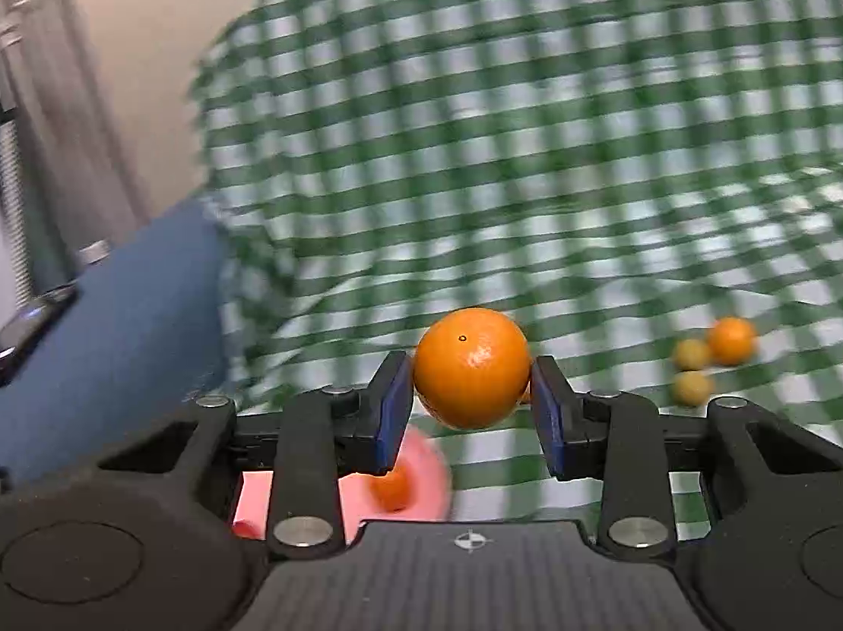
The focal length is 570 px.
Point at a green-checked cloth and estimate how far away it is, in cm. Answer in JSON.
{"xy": [793, 93], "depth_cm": 63.9}
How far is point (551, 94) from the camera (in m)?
0.683
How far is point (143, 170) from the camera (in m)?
1.073
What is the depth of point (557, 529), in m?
0.059
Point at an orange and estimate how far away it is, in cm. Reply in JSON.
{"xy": [472, 361], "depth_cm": 12.7}
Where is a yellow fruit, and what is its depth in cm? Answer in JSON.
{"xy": [692, 388], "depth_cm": 38.5}
